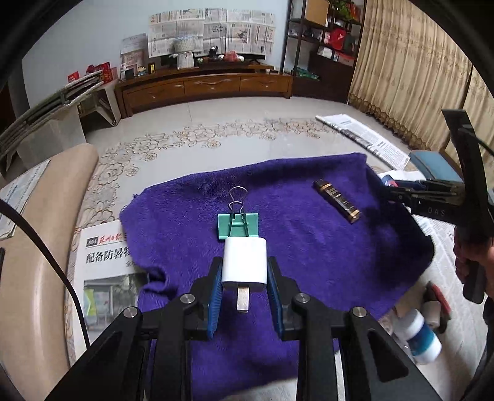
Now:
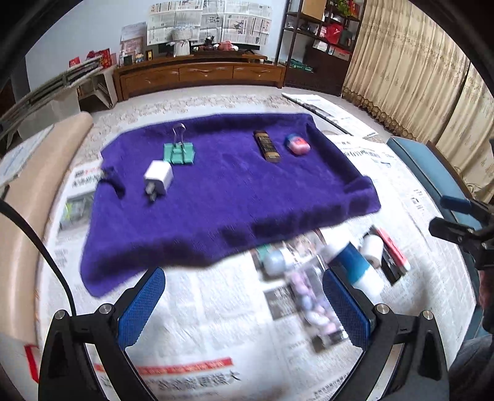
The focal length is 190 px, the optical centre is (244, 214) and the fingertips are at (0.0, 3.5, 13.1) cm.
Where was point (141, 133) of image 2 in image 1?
[174, 189]
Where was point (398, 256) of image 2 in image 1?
[446, 307]
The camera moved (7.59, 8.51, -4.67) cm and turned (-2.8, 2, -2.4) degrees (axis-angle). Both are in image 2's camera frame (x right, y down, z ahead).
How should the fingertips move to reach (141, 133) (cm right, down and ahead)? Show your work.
Match in image 1: (174, 189)
Lens distortion: too large to triangulate
Estimated depth ≈ 24.4 cm
Right of the camera ≈ -15.9 cm
Down from the camera ≈ -12.6 cm
From the fingertips = (right, down, depth) - fingertips = (-15.9, -12.6, 24.4) - (0.0, 3.5, 13.1) = (-15.9, -16.1, 11.3) cm
Between the fingers? no
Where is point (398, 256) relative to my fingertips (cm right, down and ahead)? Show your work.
Match in image 1: (446, 307)
Lens distortion: too large to triangulate
Estimated depth ≈ 18.6 cm
Right of the camera ≈ 20.6 cm
Down from the camera ≈ 5.5 cm
From the fingertips = (right, down, depth) - fingertips = (20.6, 5.5, 18.6) - (0.0, 3.5, 13.1) = (20.6, 2.0, 5.5) cm
Between the fingers? no
